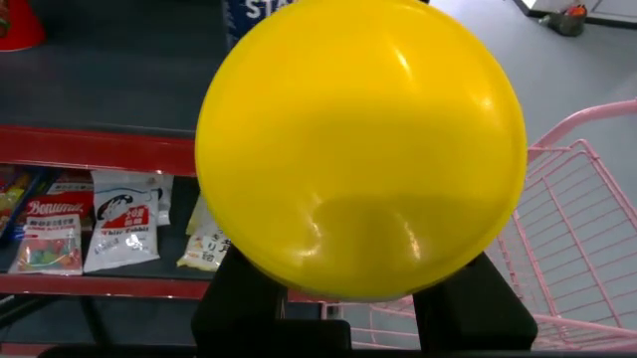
1. Which object has the greater depth, the spot at (146, 136) or the spot at (116, 78)?
The spot at (116, 78)
2. So how far is the spot at (146, 136) from the spot at (116, 78)?
Approx. 11.1 cm
3. I'd like the distance from the camera to the spot at (128, 278).
Approx. 65.3 cm
4. Can you tell me which is farther away, the spot at (191, 220) or the spot at (58, 22)?
The spot at (191, 220)
5. Straight-line distance, the spot at (182, 85) to the spot at (128, 278)?
Approx. 46.6 cm
